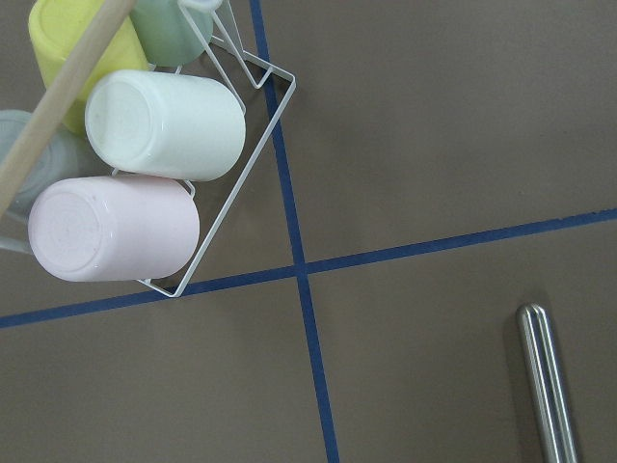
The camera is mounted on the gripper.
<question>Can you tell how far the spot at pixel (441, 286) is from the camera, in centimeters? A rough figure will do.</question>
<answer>39 cm, roughly.</answer>
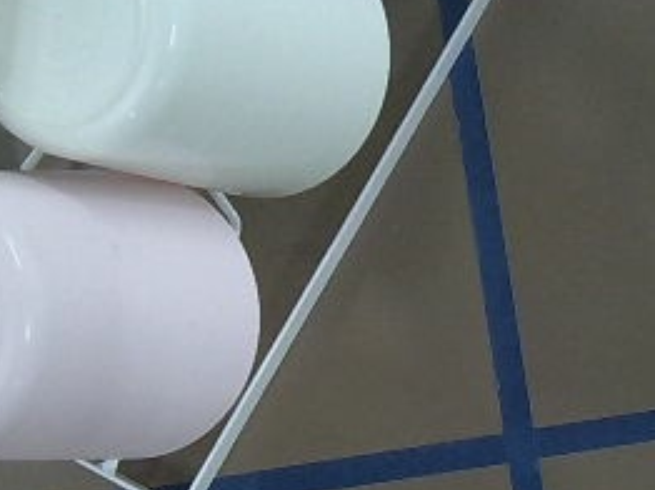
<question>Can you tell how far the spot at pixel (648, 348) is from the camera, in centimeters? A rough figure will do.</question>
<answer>37 cm, roughly.</answer>
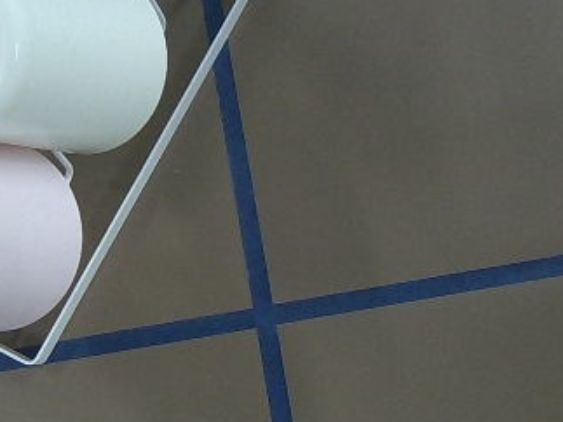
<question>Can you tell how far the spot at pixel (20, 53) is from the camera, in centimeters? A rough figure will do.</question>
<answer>25 cm, roughly.</answer>
